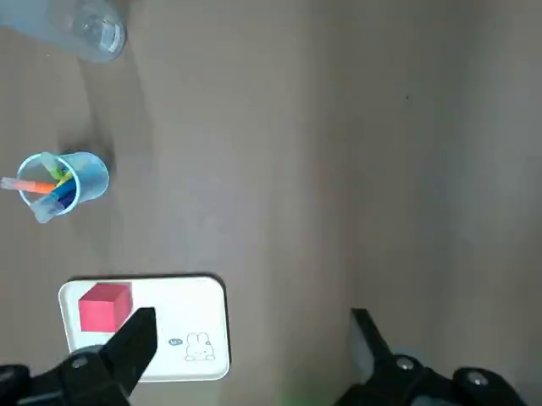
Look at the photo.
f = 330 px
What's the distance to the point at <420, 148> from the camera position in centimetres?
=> 55.3
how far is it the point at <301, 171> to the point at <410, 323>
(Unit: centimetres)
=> 36.2
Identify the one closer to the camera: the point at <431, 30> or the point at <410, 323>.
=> point at <431, 30>
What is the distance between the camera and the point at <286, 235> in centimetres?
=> 58.6
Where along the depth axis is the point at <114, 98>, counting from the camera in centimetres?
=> 53.3
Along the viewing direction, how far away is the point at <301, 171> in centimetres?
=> 56.1
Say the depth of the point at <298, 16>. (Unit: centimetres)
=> 50.8
